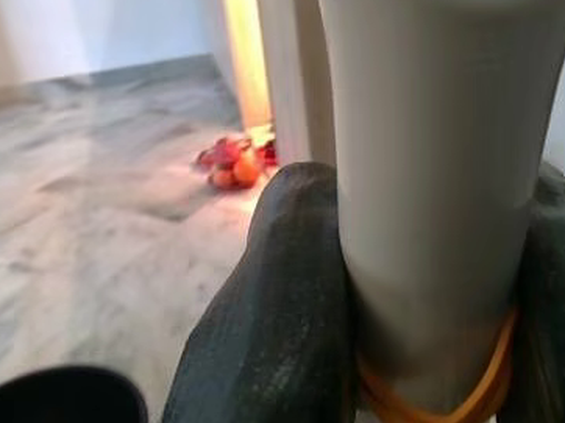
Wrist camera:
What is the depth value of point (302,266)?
6.4 cm
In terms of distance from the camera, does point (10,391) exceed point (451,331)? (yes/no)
yes
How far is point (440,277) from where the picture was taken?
6.3 cm
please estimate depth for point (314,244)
6.7 cm
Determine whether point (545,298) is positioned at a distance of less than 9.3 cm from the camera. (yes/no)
yes
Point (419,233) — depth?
6.1 cm
